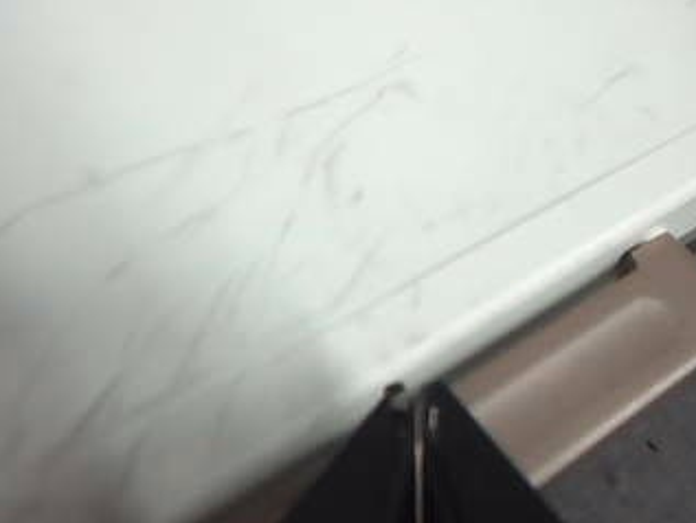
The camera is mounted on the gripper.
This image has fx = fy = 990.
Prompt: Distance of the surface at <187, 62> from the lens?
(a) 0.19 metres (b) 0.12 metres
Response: (a)

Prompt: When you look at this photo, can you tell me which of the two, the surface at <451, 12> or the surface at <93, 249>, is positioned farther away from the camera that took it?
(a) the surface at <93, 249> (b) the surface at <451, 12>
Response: (b)

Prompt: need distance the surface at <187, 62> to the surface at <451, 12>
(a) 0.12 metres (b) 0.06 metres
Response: (b)

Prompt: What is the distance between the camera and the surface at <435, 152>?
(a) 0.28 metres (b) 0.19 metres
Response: (b)

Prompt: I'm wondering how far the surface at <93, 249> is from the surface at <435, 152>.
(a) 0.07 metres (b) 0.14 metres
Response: (a)

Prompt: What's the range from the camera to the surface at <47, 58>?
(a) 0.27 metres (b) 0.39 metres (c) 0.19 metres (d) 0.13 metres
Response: (c)

